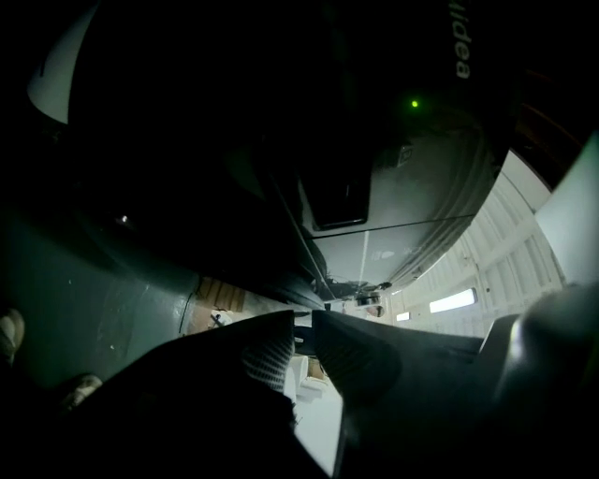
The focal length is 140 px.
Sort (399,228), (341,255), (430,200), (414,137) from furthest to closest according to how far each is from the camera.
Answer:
(341,255)
(399,228)
(430,200)
(414,137)

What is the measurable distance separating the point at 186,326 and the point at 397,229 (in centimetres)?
89.3

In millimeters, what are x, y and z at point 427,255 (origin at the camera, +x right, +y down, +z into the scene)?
(126, 15, 114)

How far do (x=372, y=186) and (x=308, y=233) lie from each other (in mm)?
52

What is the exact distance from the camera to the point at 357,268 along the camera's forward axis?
13.7cm

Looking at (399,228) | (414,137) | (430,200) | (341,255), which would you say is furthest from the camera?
(341,255)

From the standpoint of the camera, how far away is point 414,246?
100 mm

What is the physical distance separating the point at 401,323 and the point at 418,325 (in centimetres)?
78.1

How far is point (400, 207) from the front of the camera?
0.067m

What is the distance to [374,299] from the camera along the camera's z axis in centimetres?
27.8

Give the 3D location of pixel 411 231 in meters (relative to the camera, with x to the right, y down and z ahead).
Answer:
(0.076, -0.007, 0.083)

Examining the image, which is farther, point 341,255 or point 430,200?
point 341,255

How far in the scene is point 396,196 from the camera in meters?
0.062

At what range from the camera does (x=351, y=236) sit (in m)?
0.098

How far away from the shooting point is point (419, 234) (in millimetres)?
85

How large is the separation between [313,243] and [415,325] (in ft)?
13.598

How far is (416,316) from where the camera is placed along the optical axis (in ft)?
8.232

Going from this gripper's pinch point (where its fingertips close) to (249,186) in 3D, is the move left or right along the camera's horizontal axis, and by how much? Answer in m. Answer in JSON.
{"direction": "left", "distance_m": 0.036}

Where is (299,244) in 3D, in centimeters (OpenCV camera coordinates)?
(-0.2, 0.2, 10.6)

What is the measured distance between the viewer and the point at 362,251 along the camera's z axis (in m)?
0.109

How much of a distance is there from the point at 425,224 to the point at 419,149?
5.6 centimetres

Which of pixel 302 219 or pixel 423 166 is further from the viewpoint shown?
pixel 302 219

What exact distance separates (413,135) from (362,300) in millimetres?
315

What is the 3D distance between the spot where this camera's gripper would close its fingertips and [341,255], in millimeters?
49

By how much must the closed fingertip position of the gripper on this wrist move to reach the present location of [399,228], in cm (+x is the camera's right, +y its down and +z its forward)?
(5.6, -6.2, -2.8)

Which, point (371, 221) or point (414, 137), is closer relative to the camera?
point (414, 137)
